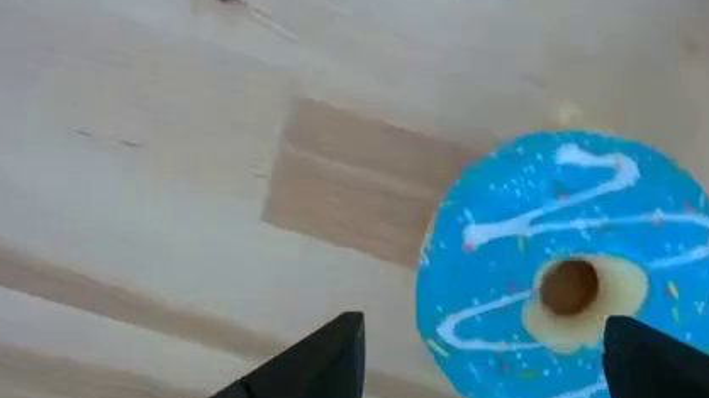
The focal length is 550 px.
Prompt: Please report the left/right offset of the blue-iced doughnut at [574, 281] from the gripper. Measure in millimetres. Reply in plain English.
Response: 28 millimetres to the right, roughly.

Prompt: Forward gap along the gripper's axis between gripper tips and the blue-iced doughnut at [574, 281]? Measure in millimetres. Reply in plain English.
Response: The blue-iced doughnut at [574, 281]: 44 millimetres.

